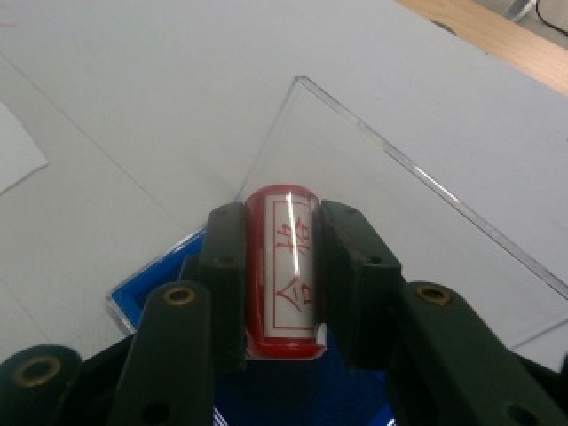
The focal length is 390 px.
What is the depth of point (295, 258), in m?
0.090
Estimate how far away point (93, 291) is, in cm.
20.9
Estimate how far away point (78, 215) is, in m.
0.230
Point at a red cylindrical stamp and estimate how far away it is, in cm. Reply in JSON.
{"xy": [284, 267], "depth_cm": 8.8}
